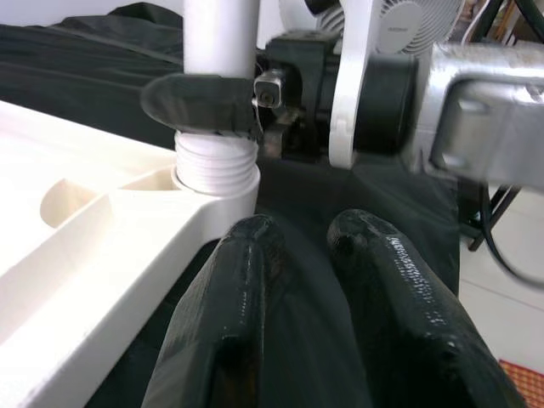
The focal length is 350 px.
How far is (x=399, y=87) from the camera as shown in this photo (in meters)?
0.136

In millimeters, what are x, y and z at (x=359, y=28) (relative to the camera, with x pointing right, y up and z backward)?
(31, 65, -131)

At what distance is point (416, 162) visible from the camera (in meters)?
0.146

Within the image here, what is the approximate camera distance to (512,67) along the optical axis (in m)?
0.120

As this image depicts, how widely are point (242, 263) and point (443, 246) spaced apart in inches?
7.89

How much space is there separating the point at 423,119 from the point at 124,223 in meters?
0.143

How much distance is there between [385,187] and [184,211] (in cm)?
16.8

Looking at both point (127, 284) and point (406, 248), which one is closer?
point (406, 248)

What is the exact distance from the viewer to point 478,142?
5.11 inches

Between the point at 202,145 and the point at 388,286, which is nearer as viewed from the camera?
the point at 388,286

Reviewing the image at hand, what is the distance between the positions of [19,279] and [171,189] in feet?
0.282

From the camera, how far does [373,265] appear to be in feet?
0.232

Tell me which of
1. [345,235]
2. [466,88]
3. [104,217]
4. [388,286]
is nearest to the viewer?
[388,286]

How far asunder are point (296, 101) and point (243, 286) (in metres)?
0.103

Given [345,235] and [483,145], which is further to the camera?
[483,145]

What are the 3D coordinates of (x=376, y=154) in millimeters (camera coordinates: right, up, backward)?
(45, 21, -156)

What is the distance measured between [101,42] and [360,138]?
1.563 feet

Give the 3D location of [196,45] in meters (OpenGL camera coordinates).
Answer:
(-0.036, 0.071, -0.157)

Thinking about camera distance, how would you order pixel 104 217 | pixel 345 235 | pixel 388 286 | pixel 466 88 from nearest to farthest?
pixel 388 286, pixel 345 235, pixel 466 88, pixel 104 217

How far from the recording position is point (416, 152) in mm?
143

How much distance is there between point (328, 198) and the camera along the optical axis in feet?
0.836

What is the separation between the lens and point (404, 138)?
145 mm

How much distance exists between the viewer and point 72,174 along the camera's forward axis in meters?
0.203
